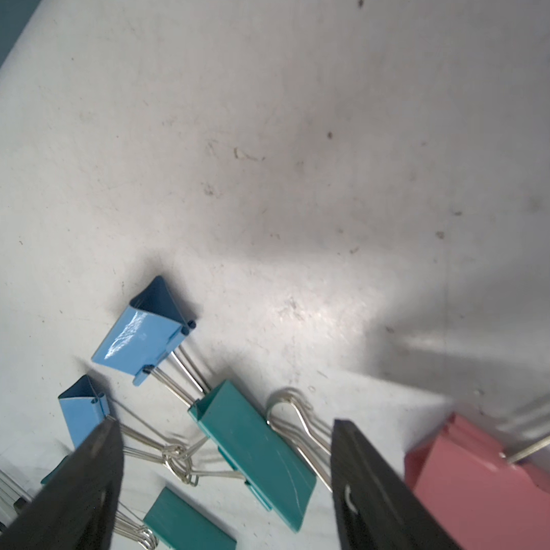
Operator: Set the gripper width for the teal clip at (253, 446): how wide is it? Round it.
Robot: Approximately 0.02 m.
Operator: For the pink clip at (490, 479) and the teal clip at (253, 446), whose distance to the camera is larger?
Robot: The teal clip.
